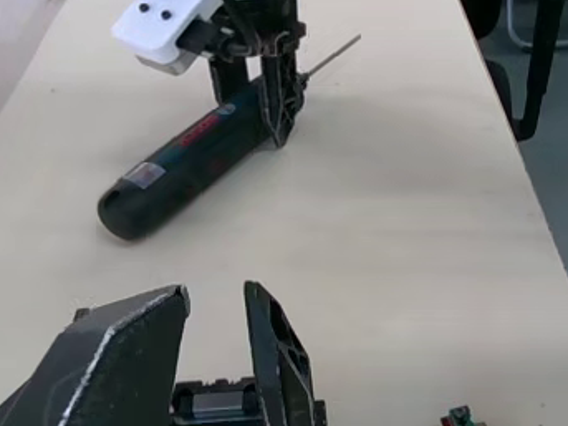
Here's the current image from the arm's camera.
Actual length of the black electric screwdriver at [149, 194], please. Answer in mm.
Estimated 129 millimeters.

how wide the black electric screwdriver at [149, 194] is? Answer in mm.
roughly 35 millimeters

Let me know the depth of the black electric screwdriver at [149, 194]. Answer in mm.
386 millimeters from the camera.

